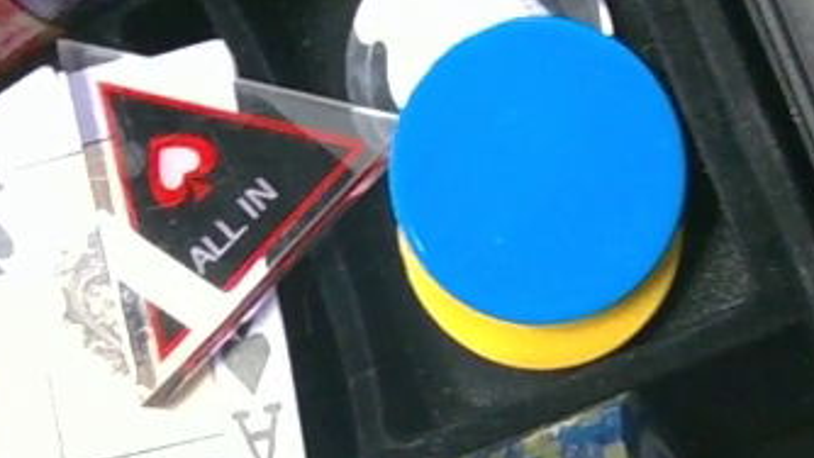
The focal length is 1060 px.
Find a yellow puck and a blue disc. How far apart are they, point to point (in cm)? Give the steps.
Yellow puck: at (544, 349), depth ≈ 18.2 cm
Blue disc: at (537, 162), depth ≈ 17.1 cm
Gap in the image plane ≈ 3.0 cm
Depth gap = 18.2 − 17.1 = 1.1 cm
Distance = √(gap in the image plane² + depth gap²) = √(3.0² + 1.1²) = 3.2 cm
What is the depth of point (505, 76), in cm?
17.0
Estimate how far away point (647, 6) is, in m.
0.163
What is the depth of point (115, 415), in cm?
19.9
